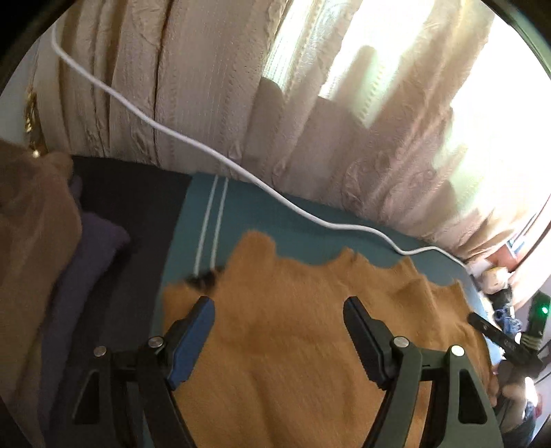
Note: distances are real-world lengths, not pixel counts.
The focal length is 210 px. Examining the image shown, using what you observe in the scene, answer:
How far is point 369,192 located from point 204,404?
0.34 metres

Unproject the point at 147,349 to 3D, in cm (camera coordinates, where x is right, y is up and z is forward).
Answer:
(-5.2, -4.4, 6.3)

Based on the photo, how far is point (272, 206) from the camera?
271mm

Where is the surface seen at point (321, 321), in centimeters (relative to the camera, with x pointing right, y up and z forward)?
(3.8, -7.2, 17.2)

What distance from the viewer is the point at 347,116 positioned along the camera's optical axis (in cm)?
22.7

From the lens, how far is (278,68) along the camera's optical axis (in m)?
0.17

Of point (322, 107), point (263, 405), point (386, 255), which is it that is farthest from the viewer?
point (386, 255)

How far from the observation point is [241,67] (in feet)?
0.55

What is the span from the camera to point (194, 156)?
265 mm

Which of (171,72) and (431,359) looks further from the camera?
(171,72)

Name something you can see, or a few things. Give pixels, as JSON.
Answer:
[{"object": "fuzzy tan-orange garment", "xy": [303, 327]}]

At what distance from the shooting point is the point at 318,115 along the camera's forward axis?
227 mm

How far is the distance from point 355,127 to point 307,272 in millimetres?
195

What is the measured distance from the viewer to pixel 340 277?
22.1 centimetres

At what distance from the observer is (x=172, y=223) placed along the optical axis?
8.29 inches

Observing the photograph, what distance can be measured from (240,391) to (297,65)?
291 millimetres

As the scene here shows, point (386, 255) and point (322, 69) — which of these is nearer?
point (322, 69)

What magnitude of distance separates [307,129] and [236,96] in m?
0.10
